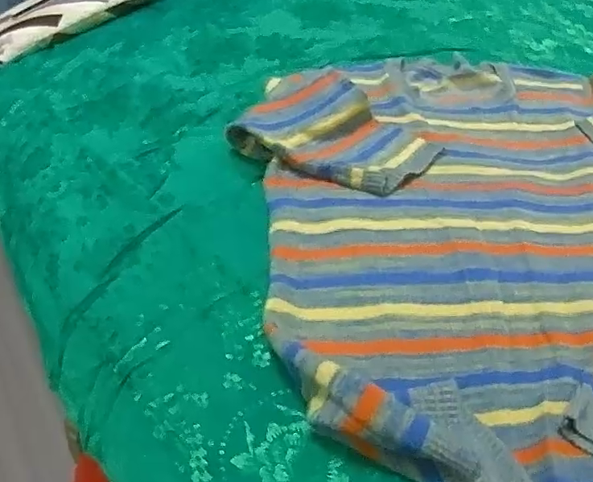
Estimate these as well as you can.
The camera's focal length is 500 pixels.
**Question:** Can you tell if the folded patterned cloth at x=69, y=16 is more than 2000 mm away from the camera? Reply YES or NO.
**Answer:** NO.

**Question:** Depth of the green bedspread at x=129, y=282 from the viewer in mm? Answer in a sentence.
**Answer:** The green bedspread at x=129, y=282 lies at roughly 342 mm from the camera.

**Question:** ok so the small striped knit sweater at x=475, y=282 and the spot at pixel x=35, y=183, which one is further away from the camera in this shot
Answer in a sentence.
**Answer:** Of the pair the small striped knit sweater at x=475, y=282 and the spot at pixel x=35, y=183, the one farther out is the spot at pixel x=35, y=183.

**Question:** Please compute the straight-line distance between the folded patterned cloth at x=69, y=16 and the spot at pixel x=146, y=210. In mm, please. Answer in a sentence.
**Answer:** Measured in 3D, the distance from the folded patterned cloth at x=69, y=16 to the spot at pixel x=146, y=210 is 755 mm.

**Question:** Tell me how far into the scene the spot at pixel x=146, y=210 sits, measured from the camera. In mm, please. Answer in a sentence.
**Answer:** The picture puts the spot at pixel x=146, y=210 at a depth of 400 mm.

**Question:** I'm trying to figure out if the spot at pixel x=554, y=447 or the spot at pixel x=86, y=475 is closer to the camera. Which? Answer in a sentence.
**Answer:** Of the spot at pixel x=554, y=447 and the spot at pixel x=86, y=475, the lower depth value goes to the spot at pixel x=554, y=447.

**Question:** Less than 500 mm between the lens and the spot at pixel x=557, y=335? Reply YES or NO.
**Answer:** YES.

